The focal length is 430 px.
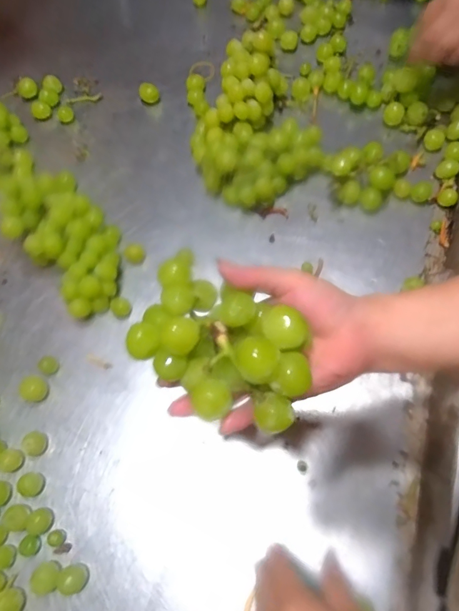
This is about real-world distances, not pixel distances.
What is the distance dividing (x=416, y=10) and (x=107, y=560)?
0.883 metres

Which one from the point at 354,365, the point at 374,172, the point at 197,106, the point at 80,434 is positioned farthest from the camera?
the point at 197,106

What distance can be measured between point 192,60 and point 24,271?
1.347ft

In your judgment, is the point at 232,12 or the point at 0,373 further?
the point at 232,12

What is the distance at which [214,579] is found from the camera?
0.416m

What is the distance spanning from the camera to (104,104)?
2.125 feet

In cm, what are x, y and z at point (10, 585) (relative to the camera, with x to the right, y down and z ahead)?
(-20.9, 26.8, 41.3)

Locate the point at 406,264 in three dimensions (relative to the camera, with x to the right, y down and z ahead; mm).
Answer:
(212, -49, 518)

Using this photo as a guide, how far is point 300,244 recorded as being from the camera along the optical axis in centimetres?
54.6

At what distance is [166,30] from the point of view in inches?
26.64

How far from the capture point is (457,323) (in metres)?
0.292

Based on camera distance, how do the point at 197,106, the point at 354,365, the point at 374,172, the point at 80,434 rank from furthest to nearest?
the point at 197,106
the point at 374,172
the point at 80,434
the point at 354,365

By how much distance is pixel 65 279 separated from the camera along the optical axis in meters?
0.501

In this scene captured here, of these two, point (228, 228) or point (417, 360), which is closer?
point (417, 360)

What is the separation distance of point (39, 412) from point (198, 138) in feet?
1.361

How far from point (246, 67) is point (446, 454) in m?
0.503

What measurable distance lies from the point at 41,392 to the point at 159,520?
0.189 metres

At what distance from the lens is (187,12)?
2.292ft

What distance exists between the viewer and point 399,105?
0.581 meters

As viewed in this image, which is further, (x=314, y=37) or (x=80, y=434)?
(x=314, y=37)

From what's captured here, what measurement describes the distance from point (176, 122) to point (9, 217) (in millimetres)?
285

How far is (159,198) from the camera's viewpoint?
61.1 cm

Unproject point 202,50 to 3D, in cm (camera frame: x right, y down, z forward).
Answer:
(-4.2, -39.8, 67.5)
